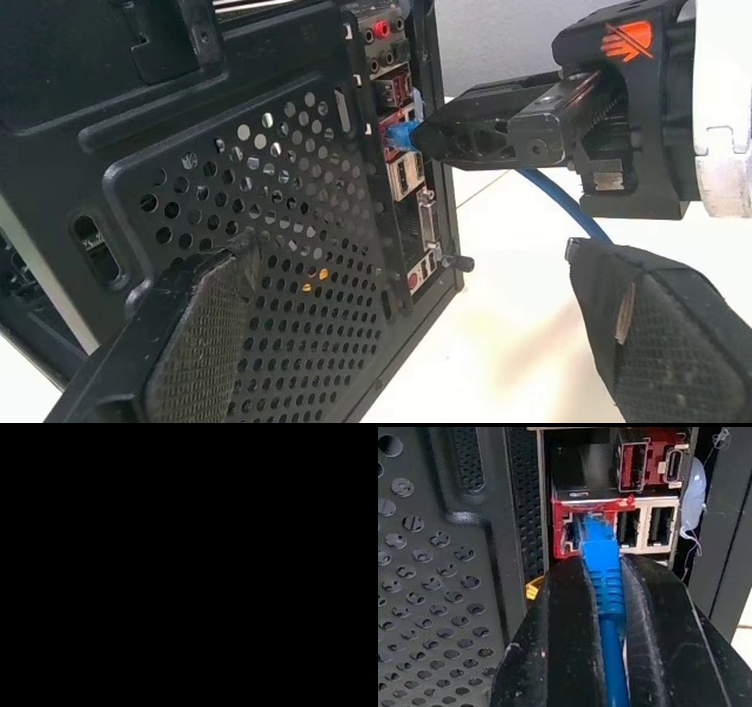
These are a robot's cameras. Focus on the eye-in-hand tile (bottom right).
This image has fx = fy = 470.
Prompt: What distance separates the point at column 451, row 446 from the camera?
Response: 99 millimetres.

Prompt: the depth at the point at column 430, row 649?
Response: 146 millimetres.

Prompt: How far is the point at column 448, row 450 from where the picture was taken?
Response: 100 millimetres.

